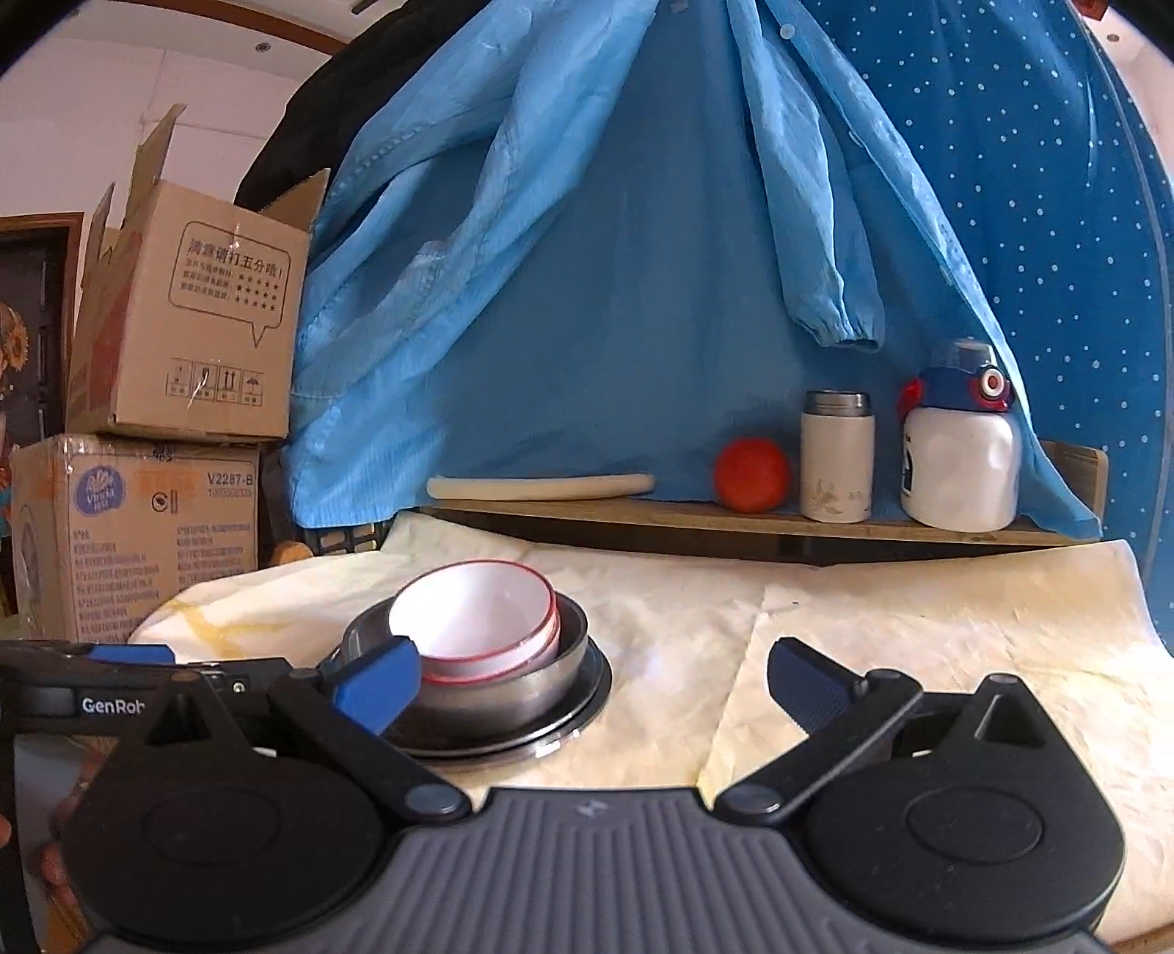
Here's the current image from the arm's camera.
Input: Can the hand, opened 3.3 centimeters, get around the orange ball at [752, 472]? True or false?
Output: false
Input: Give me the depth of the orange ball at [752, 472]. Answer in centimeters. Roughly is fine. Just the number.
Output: 47
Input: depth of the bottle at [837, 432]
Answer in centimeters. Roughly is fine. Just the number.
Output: 42
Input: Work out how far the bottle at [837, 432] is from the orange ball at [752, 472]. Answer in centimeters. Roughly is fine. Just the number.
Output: 9
